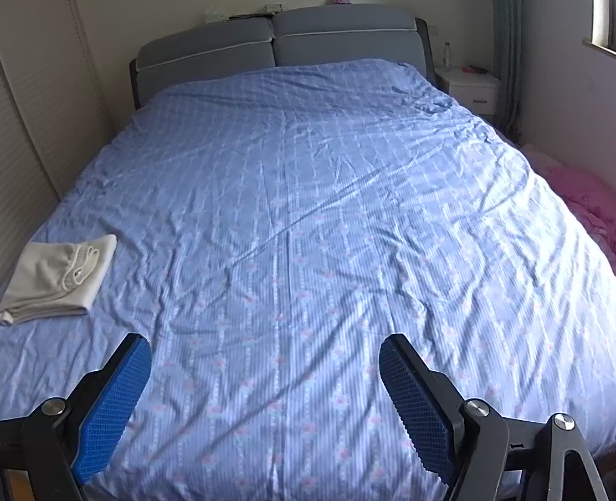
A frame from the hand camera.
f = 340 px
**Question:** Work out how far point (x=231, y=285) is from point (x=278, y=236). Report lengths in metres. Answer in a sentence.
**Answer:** The real-world distance between point (x=231, y=285) and point (x=278, y=236) is approximately 0.163 m.

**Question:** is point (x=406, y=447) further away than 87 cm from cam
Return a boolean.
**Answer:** False

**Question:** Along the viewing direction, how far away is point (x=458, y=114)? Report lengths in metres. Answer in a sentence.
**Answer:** Measured from the camera, point (x=458, y=114) is 1.233 m away.

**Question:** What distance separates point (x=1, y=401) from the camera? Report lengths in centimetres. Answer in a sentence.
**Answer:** Point (x=1, y=401) lies at roughly 47.7 cm from the camera.

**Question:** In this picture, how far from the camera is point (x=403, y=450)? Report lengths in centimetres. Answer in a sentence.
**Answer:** The depth of point (x=403, y=450) is 43.3 cm.

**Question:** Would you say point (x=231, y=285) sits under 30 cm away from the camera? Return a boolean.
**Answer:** False

